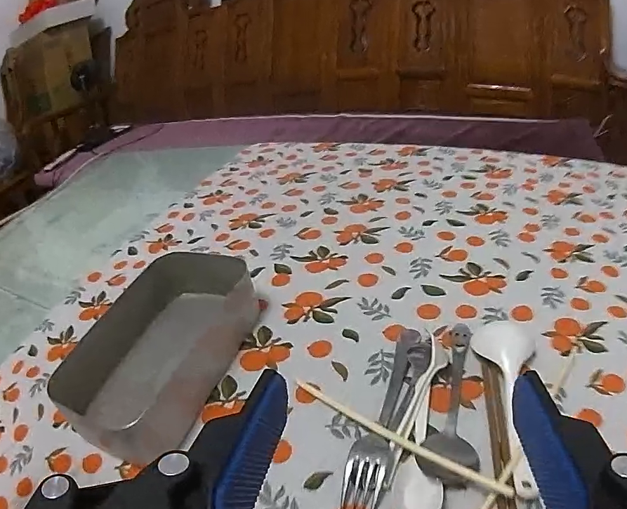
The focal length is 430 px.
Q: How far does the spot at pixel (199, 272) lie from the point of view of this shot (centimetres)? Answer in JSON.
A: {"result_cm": 44.8}
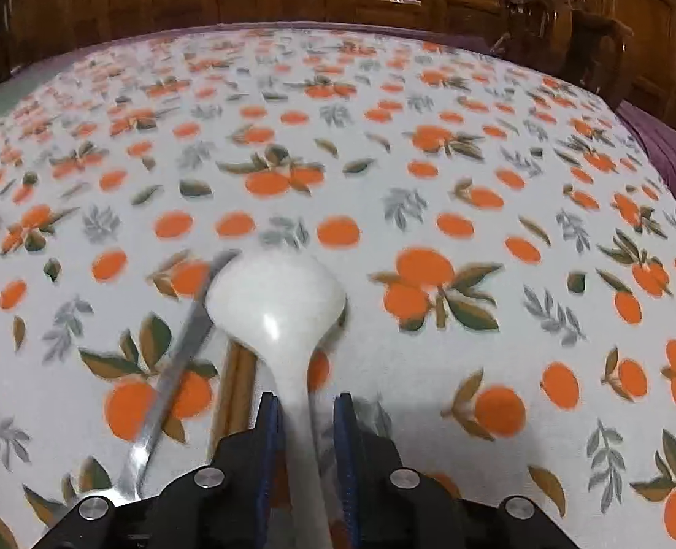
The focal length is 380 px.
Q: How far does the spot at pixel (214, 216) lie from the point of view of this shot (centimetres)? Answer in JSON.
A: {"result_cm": 19.1}
